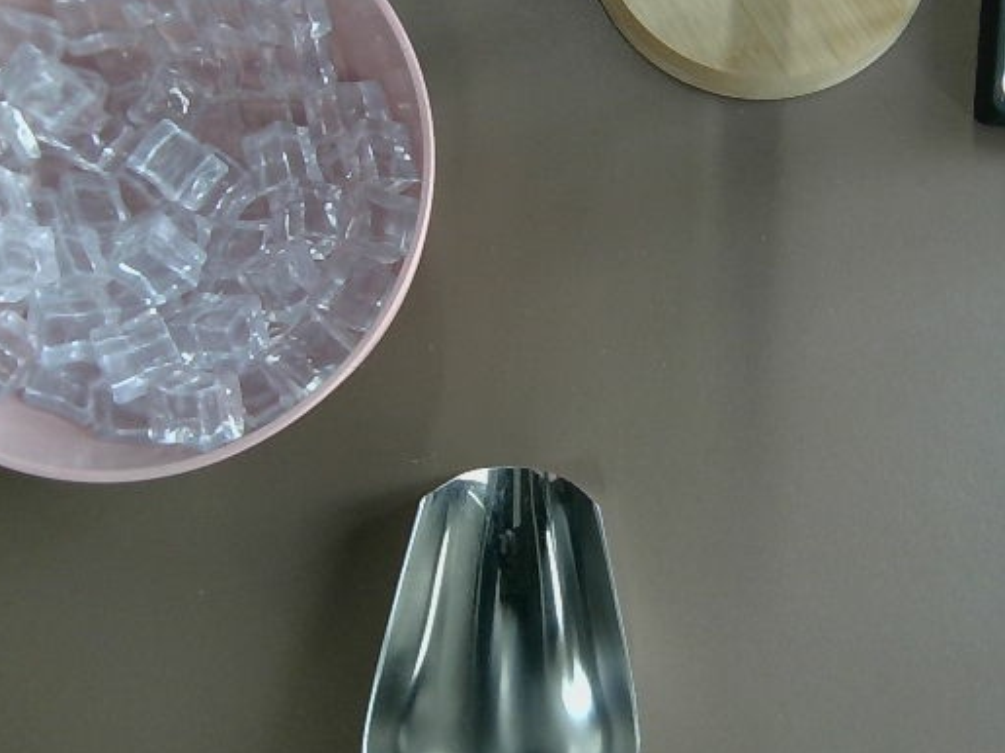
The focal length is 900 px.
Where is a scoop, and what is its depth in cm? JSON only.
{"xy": [504, 675], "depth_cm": 33.2}
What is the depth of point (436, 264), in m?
0.38
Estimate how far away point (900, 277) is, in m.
0.38
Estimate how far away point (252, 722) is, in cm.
35.8
